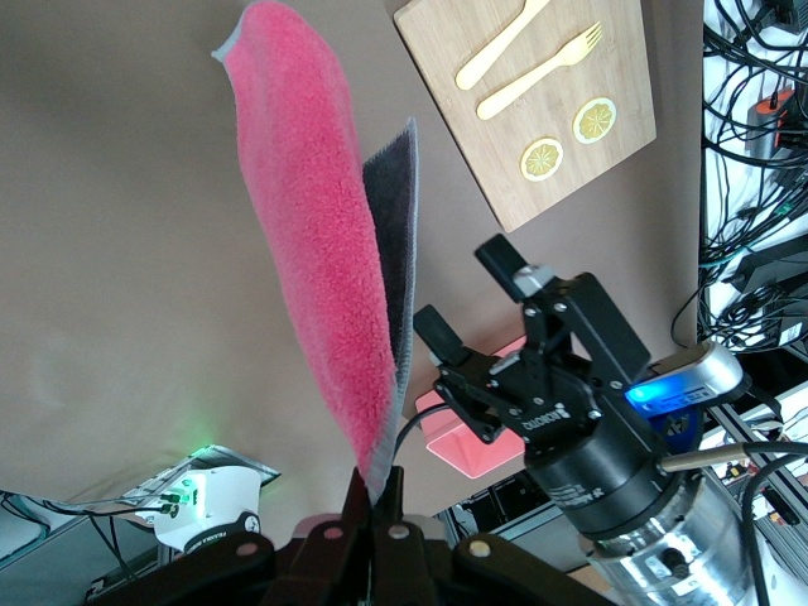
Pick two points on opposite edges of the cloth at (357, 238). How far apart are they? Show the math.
True span ~ 5.0 cm
Edges: (276, 265), (415, 219)
Apparent span = sqrt((415 - 276)**2 + (265 - 219)**2) = 146 px
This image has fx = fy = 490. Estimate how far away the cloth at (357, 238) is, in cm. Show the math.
Depth = focal length * true span / apparent span = 490 * 5.0 / 146 = 16.8 cm
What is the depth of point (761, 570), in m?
0.295
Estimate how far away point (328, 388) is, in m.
0.147
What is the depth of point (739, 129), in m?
0.739
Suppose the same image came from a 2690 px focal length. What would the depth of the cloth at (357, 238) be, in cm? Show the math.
Depth = focal length * true span / apparent span = 2690 * 5.0 / 146 = 92.1 cm
